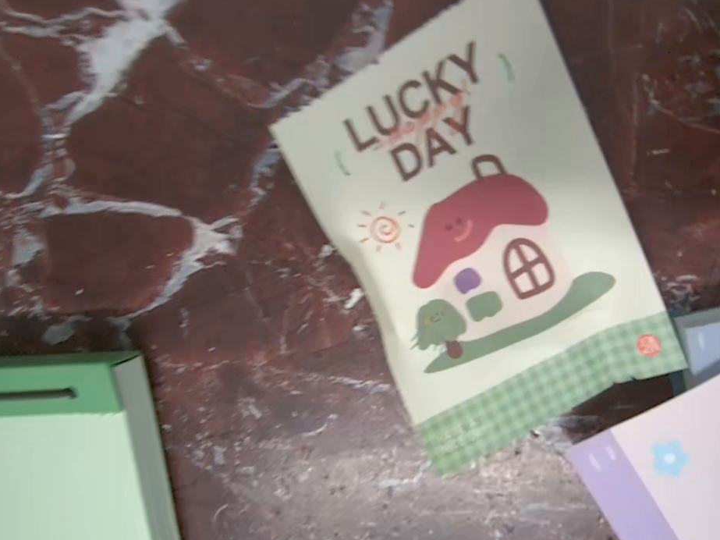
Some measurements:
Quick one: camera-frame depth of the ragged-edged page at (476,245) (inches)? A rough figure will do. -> About 7 in.
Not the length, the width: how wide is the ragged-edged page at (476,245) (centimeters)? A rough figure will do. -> About 9 cm.
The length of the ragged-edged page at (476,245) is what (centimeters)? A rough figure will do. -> About 12 cm.
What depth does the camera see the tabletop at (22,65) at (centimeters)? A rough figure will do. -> About 18 cm.
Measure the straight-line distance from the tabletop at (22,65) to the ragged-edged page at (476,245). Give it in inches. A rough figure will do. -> About 7 in.
